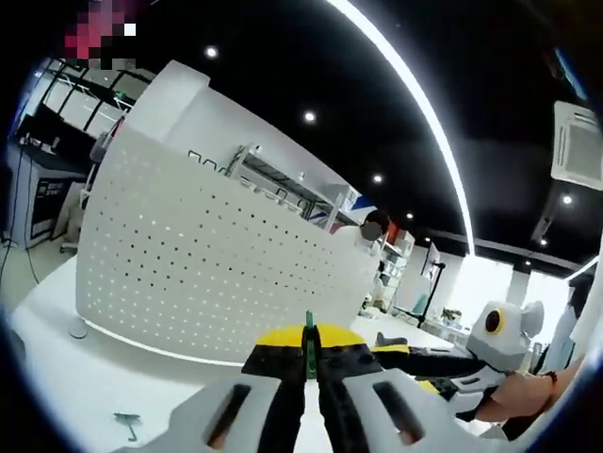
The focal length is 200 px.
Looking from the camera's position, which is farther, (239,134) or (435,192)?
(435,192)

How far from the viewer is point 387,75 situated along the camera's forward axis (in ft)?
4.901

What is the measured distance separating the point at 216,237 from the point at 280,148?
287.0cm

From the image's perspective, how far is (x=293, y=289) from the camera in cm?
41.7

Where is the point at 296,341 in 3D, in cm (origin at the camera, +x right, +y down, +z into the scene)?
(-0.5, 5.4, 8.7)

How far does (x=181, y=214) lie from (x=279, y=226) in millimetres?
181

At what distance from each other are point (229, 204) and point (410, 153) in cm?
307.3

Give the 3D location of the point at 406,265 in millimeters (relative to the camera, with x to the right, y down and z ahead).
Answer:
(2848, 973, 5101)

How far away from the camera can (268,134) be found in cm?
271.8

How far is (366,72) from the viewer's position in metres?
1.566

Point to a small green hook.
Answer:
(311, 359)

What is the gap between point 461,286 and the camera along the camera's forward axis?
13.598 ft

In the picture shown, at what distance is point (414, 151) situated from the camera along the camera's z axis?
2.506 meters

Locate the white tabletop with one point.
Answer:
[75,387]

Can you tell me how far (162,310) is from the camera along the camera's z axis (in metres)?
0.267

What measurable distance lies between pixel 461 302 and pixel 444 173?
3.742m

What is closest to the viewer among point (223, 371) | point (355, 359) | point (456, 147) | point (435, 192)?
point (355, 359)

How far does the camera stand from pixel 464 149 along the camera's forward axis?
186.8cm

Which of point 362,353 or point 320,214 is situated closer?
point 362,353
